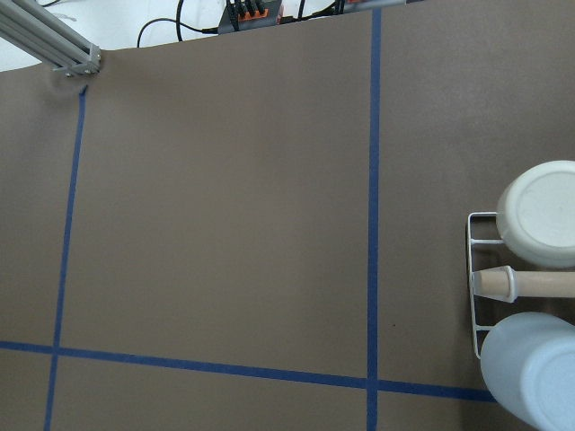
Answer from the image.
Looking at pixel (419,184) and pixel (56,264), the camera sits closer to pixel (419,184).
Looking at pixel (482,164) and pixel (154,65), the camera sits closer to pixel (482,164).
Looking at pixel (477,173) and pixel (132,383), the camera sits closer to pixel (477,173).
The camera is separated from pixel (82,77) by 58.3 cm.
